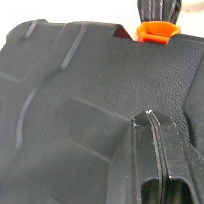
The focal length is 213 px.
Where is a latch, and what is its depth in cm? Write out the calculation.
Pixel: (158, 31)
Endpoints: (136, 30), (176, 33)
Span in pixels = sqrt((176 - 136)^2 + (33 - 30)^2) = 40 px
True span ≈ 2.6 cm
Depth = focal length * true span / span in pixels = 213 * 2.6 / 40 = 13.8 cm
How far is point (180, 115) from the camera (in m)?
0.110
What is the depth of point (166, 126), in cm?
7.6
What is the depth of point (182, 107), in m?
0.110
